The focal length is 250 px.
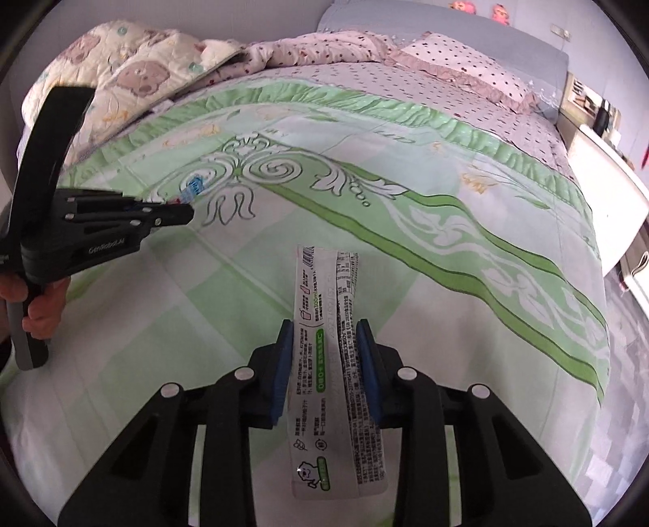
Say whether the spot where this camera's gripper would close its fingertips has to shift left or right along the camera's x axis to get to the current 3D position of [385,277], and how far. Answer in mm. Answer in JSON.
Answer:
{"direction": "right", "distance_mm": 41}

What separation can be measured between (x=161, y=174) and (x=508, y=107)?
1.303 meters

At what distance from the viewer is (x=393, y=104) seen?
1.503 ft

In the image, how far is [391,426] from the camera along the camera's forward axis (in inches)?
2.29

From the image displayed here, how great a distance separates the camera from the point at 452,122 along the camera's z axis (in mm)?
390

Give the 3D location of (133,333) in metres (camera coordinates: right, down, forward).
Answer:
(-0.143, 0.053, 0.139)

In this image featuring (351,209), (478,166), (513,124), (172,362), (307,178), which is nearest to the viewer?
(172,362)

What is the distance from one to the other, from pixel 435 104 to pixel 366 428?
74.7 centimetres

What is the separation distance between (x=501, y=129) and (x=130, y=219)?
764 mm

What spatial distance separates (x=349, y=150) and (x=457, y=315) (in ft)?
0.792

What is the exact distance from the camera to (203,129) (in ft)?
1.223

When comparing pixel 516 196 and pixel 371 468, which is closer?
pixel 371 468

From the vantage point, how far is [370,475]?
0.077 metres

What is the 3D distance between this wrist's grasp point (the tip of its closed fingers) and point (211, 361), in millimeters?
76

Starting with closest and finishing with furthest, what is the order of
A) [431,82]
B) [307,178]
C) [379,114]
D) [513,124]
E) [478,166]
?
[307,178] < [478,166] < [379,114] < [513,124] < [431,82]

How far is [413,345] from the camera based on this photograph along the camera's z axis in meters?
0.139

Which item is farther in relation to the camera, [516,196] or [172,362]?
[516,196]

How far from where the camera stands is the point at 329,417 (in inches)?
3.59

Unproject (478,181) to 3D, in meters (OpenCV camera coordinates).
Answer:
(0.188, -0.101, 0.253)

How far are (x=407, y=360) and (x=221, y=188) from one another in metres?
0.241

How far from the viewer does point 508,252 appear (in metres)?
0.178

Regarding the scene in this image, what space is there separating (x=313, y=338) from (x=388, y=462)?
7.9 centimetres

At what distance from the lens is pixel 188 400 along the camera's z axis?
0.058 meters

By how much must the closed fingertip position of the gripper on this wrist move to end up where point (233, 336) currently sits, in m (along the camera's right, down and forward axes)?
(-0.060, 0.010, 0.016)

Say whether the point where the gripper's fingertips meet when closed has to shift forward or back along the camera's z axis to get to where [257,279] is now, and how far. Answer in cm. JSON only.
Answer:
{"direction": "forward", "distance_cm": 4.4}

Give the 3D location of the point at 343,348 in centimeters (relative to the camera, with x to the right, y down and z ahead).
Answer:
(0.9, 4.0, 11.3)

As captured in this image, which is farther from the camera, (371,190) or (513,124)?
(513,124)
